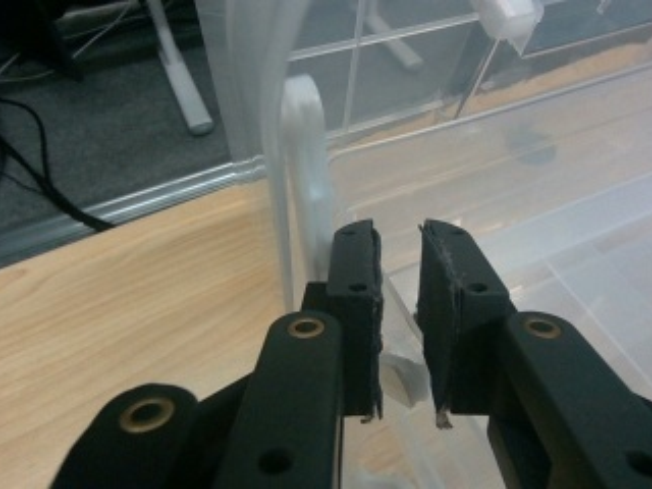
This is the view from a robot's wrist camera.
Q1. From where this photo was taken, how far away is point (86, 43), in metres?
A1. Approx. 1.51 metres

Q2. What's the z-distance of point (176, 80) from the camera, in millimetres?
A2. Approx. 1423 millimetres

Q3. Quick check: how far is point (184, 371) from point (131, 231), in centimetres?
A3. Approx. 13 centimetres

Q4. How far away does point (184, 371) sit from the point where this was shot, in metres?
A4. Approx. 0.29 metres

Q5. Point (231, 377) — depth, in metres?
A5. Approx. 0.29 metres

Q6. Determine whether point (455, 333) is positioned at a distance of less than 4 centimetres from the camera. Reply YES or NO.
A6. NO

